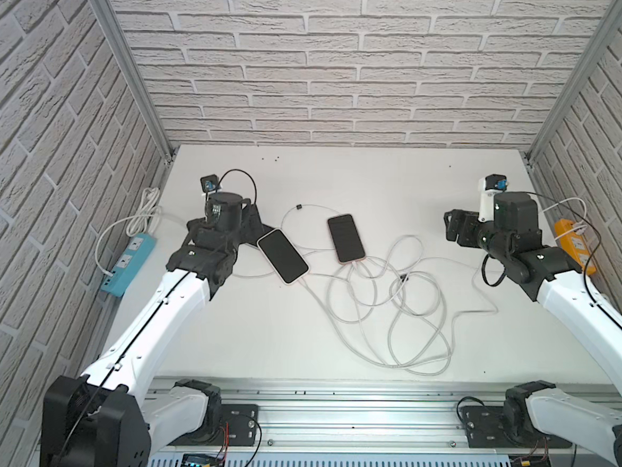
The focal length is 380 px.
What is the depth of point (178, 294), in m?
0.525
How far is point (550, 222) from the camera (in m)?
1.091
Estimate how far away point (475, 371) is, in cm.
82.1
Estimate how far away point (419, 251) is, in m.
0.965
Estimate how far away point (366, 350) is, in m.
0.834
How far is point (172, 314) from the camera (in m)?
0.492
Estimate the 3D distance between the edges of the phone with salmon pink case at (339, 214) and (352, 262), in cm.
14.5
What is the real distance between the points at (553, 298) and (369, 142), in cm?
78.2
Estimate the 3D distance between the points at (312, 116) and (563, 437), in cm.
92.0
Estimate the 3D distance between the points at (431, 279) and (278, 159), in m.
0.583
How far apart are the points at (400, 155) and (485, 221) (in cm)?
54.0
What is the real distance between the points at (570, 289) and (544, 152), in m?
0.812
